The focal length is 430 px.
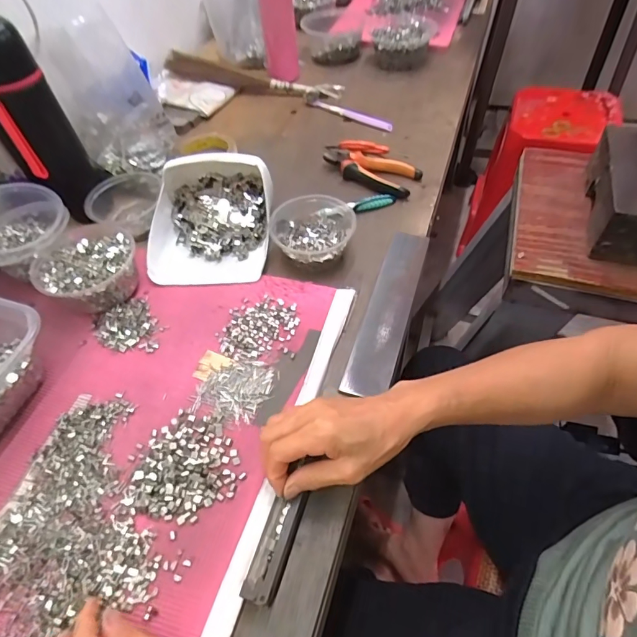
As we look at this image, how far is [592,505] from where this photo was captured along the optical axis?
48.1cm

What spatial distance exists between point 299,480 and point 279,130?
0.632m

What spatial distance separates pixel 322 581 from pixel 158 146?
0.616m

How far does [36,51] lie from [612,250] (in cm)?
79.4

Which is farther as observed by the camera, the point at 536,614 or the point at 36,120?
the point at 36,120

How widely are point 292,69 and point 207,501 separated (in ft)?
2.718

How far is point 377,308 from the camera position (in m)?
0.506

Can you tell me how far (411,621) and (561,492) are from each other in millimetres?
234

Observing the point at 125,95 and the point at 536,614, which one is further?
the point at 125,95

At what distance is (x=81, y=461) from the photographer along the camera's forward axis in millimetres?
408

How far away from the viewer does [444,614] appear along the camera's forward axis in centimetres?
50.7

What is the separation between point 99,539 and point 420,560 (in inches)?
23.61

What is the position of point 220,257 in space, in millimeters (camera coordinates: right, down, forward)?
(-128, -79, 563)

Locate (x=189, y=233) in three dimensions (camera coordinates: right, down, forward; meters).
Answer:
(-0.171, -0.113, 0.575)

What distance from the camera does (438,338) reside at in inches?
50.57

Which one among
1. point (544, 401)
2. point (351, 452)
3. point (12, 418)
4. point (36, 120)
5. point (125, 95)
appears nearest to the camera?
point (351, 452)

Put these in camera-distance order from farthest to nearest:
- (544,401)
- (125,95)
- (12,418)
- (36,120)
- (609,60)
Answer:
(609,60) > (125,95) > (36,120) > (12,418) > (544,401)

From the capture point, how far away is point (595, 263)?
0.577 m

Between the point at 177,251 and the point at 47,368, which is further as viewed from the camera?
the point at 177,251

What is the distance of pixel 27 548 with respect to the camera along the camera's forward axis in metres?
0.369

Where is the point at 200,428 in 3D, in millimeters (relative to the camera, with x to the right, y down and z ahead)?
(-116, 108, 424)

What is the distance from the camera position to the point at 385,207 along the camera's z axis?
619mm

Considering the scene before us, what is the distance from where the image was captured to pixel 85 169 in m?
0.610
